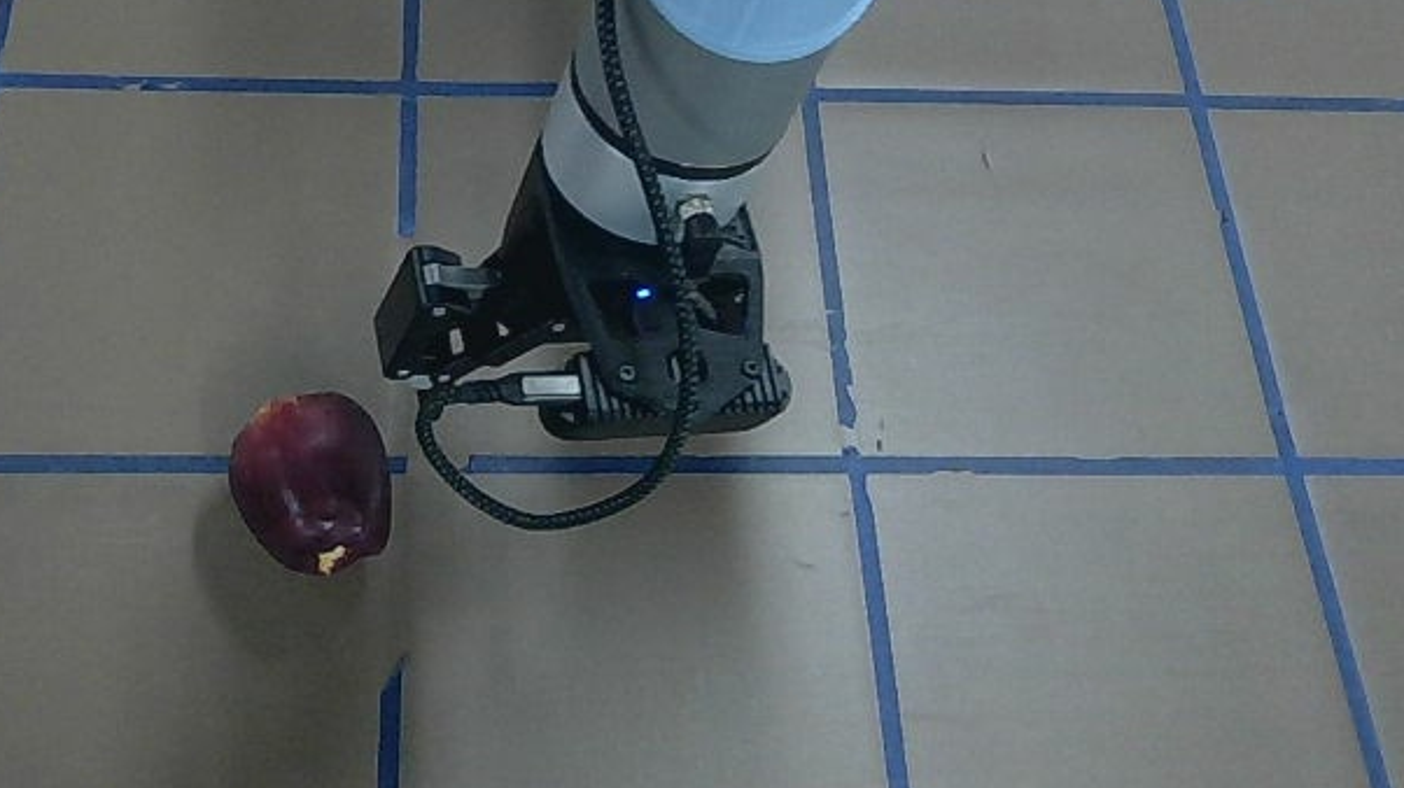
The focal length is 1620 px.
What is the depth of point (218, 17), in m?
0.99
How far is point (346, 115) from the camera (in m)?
0.96
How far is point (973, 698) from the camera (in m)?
0.80
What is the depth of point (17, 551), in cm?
82.4
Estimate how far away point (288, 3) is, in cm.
99.7
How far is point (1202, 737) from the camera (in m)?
0.80
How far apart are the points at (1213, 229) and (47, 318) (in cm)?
66.7
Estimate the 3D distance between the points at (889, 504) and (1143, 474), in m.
0.14
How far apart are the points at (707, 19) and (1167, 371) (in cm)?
54.4
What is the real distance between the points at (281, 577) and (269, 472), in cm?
7.1
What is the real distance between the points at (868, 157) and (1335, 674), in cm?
36.5
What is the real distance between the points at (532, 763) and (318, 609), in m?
0.13
